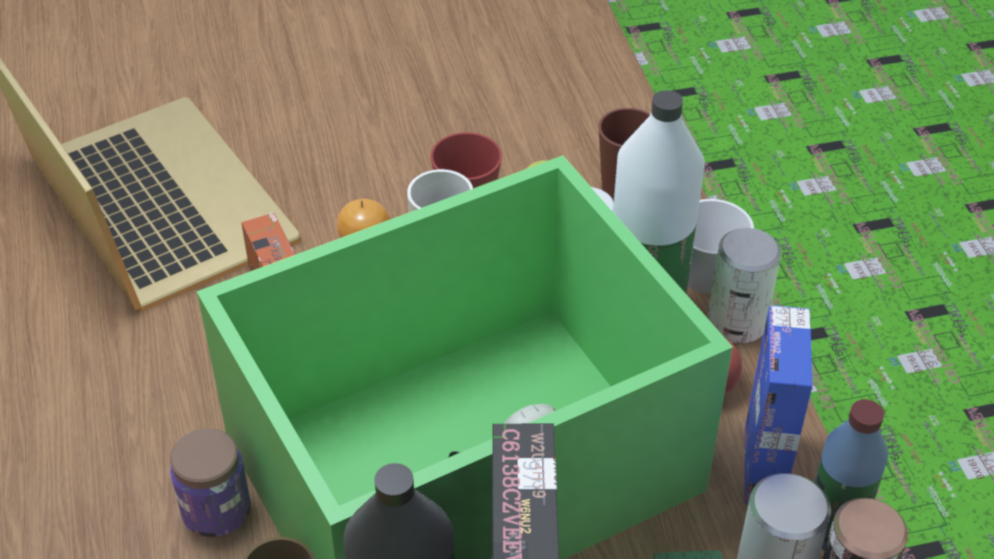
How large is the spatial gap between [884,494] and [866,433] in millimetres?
1048

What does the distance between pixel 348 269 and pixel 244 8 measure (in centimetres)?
74.9

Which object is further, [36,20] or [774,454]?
[36,20]

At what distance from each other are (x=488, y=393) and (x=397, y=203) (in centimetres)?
31.9

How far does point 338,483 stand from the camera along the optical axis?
4.942 feet

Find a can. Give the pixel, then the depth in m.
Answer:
(785, 519), 1.349 m

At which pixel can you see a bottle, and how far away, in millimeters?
(853,458), 1357 millimeters

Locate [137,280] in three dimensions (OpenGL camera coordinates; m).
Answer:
(-0.409, -0.001, -1.689)

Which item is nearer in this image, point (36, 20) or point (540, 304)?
point (540, 304)

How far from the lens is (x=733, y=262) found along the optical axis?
1.56 metres

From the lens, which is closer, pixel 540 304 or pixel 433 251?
pixel 433 251

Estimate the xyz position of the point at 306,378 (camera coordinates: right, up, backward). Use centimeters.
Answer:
(-19.7, -10.2, -153.2)

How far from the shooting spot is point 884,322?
101.78 inches

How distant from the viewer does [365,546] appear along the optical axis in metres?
1.16

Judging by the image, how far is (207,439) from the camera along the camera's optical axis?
1429 millimetres

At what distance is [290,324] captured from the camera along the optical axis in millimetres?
1467

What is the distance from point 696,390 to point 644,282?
125 millimetres

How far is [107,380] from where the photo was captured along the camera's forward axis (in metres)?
1.60

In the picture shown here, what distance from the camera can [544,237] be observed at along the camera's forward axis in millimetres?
1579
